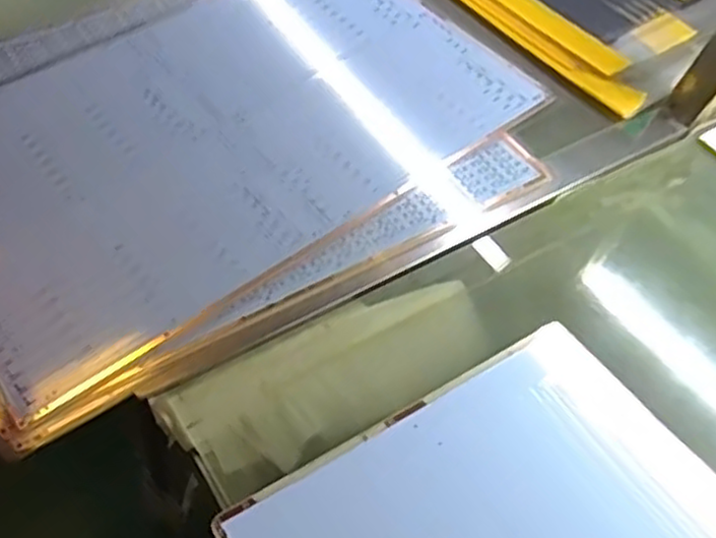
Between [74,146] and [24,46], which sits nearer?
[74,146]

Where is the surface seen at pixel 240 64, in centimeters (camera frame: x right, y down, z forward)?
(-9.9, -16.9, 58.6)

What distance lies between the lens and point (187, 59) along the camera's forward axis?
0.58m

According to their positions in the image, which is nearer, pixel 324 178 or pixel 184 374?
pixel 184 374

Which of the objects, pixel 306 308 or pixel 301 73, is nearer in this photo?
pixel 306 308

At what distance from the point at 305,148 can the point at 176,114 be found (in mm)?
104

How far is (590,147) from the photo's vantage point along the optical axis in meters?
0.60

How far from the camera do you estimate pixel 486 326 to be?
49.3cm

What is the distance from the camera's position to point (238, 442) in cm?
41.1

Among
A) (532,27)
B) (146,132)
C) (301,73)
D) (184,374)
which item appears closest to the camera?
(184,374)

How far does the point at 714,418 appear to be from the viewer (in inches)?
19.19

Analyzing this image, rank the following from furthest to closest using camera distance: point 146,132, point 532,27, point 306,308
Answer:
point 532,27 > point 146,132 > point 306,308

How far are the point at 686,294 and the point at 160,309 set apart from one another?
36.0cm

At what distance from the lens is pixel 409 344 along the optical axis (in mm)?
473

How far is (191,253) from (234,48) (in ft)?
0.71

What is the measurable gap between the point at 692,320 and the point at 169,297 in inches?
13.83

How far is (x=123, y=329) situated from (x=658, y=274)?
37.2cm

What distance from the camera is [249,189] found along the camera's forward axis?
1.675 ft

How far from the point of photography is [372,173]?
542 mm

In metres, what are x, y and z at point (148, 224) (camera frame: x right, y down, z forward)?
(-0.144, -0.031, 0.475)

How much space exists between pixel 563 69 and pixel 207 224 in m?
0.35

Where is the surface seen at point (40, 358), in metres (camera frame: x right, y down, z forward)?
(-0.193, 0.055, 0.405)

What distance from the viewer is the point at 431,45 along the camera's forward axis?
25.26 inches
